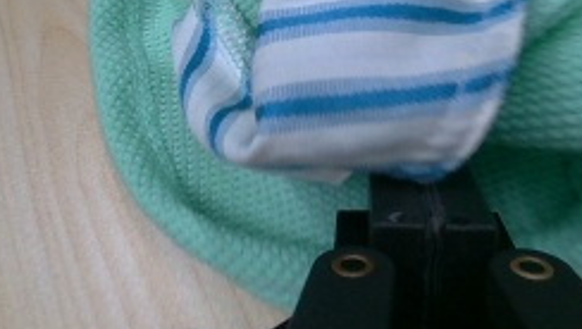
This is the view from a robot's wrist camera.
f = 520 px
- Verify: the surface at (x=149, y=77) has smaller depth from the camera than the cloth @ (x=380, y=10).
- No.
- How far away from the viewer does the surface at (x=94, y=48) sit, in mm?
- 148 mm.
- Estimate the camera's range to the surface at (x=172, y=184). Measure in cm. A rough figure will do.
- 12 cm.
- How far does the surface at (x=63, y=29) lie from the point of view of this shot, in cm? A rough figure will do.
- 17 cm.
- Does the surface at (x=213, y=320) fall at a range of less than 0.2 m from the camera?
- Yes.
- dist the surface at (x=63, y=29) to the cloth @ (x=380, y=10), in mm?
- 126 mm.
